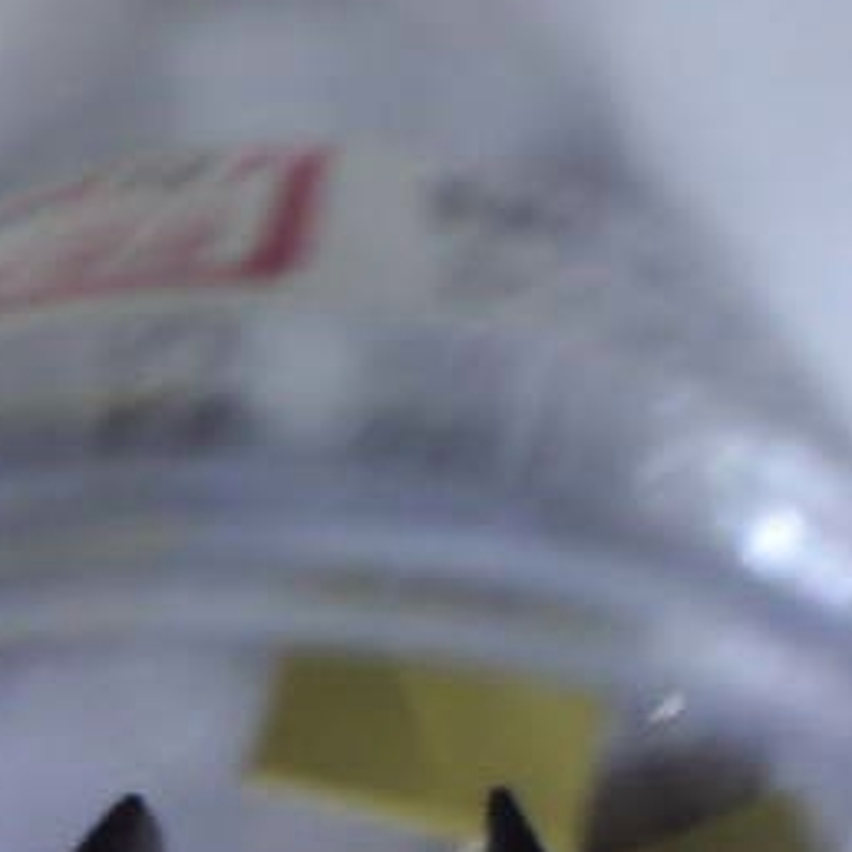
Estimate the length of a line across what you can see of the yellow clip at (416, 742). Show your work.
True size ~ 2.7 cm
Endpoints: (268, 711), (594, 781)
Size in the image = sqrt((594 - 268)**2 + (781 - 711)**2) = 333 px
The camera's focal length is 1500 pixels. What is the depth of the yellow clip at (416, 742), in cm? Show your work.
Distance from the camera = focal length * true size / size in the image = 1500 * 2.7 / 333 = 12.2 cm
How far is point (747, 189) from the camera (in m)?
0.116
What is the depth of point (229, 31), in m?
0.112
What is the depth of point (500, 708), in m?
0.119
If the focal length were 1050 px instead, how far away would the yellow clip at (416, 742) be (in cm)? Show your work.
Distance from the camera = focal length * true size / size in the image = 1050 * 2.7 / 333 = 8.5 cm
